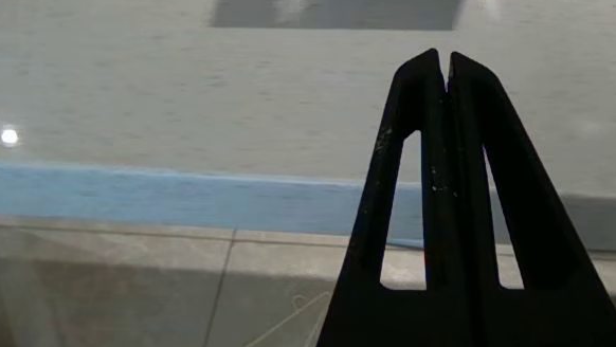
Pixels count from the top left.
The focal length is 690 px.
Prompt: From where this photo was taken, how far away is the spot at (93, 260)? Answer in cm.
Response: 137.5

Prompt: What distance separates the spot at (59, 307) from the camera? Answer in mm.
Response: 1310

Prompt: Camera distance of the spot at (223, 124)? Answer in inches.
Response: 14.2

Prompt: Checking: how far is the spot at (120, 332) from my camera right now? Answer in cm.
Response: 126.8

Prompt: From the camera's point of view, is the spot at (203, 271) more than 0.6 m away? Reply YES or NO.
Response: YES

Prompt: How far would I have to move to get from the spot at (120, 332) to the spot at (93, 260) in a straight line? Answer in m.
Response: 0.173

